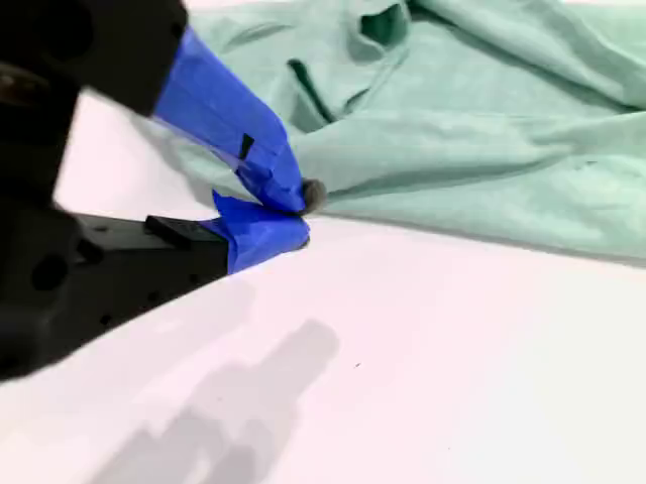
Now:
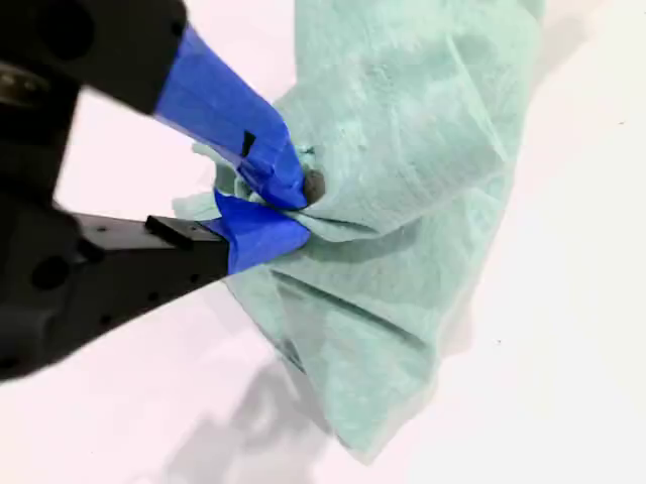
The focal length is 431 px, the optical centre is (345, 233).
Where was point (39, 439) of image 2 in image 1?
out of view
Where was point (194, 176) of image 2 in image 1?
[132, 137]
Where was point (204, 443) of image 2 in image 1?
[113, 360]
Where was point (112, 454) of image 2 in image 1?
out of view
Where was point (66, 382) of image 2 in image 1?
out of view
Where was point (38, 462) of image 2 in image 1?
out of view
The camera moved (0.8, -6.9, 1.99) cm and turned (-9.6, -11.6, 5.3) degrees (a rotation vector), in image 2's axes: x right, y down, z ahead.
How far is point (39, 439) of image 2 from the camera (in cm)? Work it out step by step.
In image 1: out of view, so can't triangulate
Depth by eye ≈ 23.7 cm
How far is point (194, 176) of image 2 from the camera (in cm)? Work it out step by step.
In image 1: (132, 137)
Lens distortion: too large to triangulate
Depth by eye ≈ 27.9 cm
